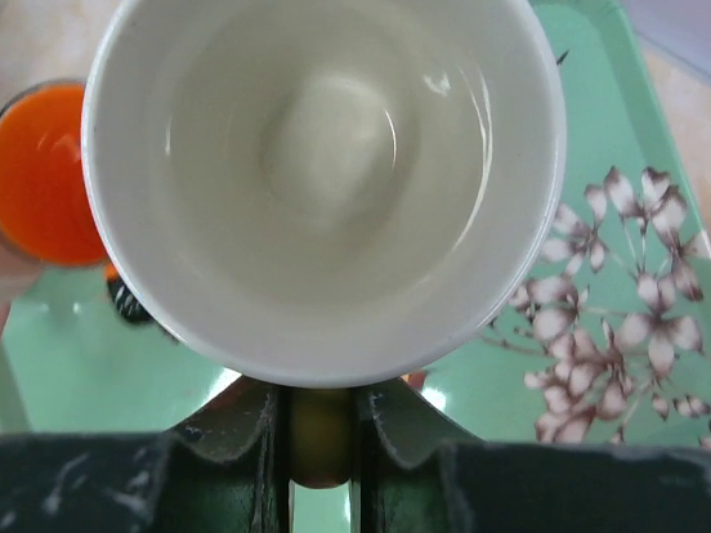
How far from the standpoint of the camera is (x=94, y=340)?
31.1 centimetres

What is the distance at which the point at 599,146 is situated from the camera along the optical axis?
12.88 inches

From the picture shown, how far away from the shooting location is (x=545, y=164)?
0.310ft

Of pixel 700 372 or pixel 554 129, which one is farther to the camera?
pixel 700 372

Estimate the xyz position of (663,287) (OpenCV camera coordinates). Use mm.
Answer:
(198, 14, 328)

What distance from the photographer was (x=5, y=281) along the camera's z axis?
25.5 centimetres

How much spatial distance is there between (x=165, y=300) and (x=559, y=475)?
75 millimetres

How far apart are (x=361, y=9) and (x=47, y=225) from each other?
0.200 meters

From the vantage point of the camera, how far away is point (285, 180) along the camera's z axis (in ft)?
0.428

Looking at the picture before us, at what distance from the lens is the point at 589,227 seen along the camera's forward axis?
0.326 meters

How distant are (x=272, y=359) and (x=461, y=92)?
0.230 ft

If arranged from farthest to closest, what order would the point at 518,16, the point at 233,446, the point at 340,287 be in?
the point at 340,287 > the point at 518,16 > the point at 233,446

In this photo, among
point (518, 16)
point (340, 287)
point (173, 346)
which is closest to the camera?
point (518, 16)

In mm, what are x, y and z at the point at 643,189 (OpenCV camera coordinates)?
(185, -49, 328)

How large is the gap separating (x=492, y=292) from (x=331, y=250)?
4.5 cm

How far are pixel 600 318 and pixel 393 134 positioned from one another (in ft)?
0.824

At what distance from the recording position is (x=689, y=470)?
0.034 metres

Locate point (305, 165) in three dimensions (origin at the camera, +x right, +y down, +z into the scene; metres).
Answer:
(-0.013, -0.026, 0.131)

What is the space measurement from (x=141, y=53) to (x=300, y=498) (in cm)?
29.1

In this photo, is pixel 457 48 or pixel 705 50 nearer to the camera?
pixel 457 48

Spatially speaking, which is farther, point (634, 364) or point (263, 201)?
point (634, 364)

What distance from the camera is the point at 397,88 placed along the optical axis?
0.408 feet

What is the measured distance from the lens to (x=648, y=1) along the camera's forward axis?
0.319 meters
